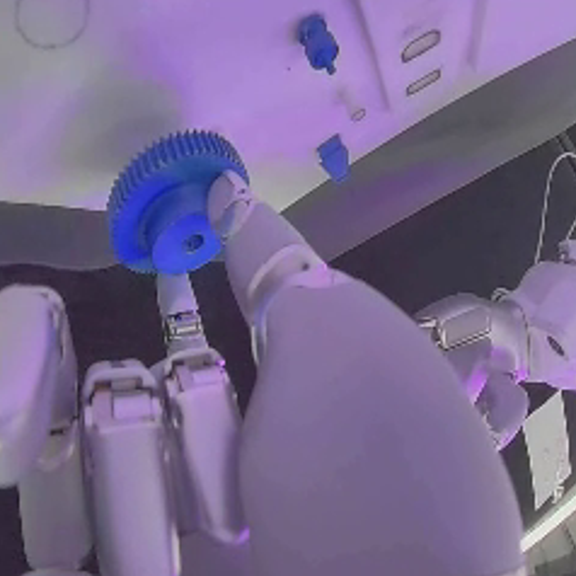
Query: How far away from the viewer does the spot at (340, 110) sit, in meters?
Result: approx. 0.203 meters
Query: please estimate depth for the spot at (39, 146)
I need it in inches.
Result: approx. 4.3 inches
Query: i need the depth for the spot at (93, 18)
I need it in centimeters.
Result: approx. 8.1 centimeters
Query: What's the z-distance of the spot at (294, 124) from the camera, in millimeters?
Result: approx. 197 millimeters
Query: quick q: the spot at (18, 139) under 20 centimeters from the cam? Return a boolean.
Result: true
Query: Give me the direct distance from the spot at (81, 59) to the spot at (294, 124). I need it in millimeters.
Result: approx. 131 millimeters
